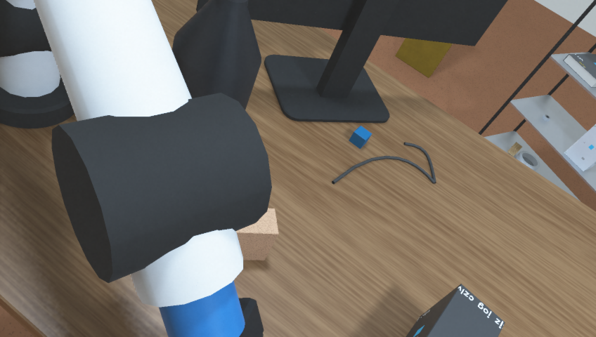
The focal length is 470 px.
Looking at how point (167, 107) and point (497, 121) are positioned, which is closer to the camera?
point (167, 107)

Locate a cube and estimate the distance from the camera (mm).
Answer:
[360,137], 784 mm

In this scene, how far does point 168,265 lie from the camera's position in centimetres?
27.7

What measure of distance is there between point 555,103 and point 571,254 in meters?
1.40

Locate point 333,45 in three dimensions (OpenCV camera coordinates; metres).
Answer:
(0.075, -0.260, 0.986)

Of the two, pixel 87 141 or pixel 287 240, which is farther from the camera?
pixel 287 240

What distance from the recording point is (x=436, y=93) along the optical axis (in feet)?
8.61

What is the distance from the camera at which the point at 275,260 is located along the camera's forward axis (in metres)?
0.60

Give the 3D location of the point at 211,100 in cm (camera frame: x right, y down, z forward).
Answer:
(-5.6, -4.5, 30.3)

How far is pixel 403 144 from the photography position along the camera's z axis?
847 mm

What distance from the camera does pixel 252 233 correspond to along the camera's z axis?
54.0 cm

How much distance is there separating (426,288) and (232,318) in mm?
413

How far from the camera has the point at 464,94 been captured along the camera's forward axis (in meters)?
2.72

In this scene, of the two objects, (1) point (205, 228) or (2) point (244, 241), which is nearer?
(1) point (205, 228)

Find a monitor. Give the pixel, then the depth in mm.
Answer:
(356, 46), 768 mm

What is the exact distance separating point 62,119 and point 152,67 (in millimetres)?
407

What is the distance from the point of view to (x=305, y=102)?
81.5 centimetres

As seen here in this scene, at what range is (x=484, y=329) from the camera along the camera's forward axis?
0.52 meters

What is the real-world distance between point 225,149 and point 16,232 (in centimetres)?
37.0
